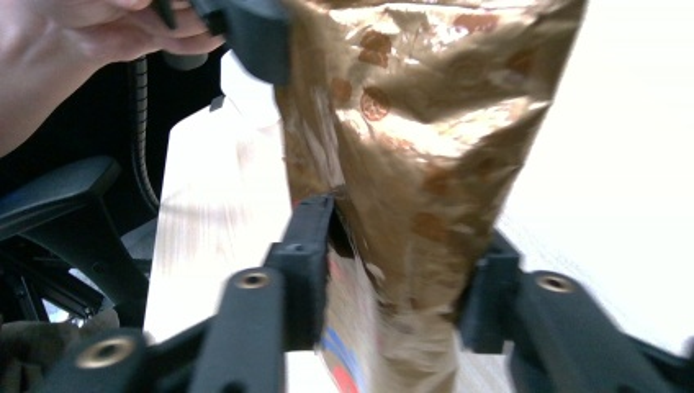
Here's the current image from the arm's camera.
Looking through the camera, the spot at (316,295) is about 7.1 cm away.
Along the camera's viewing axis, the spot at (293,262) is 7.1 cm out.
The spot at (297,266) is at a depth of 7.1 cm.
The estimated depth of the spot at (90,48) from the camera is 18.9 cm.
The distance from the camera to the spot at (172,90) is 108.2 cm.
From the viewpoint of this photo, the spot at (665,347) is 15.2 cm away.
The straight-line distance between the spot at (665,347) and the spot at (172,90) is 120.9 cm.
